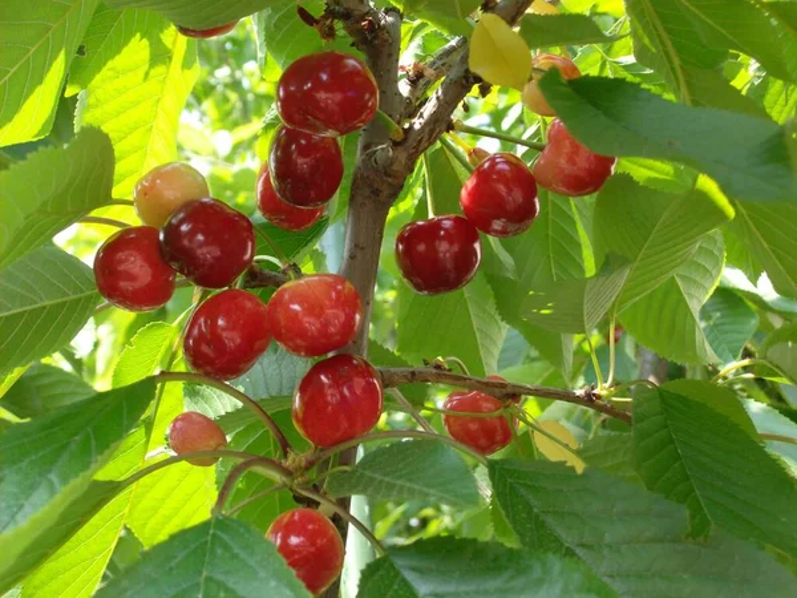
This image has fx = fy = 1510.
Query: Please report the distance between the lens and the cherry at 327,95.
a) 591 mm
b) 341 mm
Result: b)
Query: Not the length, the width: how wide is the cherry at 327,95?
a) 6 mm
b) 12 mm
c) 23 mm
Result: c)
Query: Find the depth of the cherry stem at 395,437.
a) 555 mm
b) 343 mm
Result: b)
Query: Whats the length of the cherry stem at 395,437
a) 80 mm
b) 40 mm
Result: b)
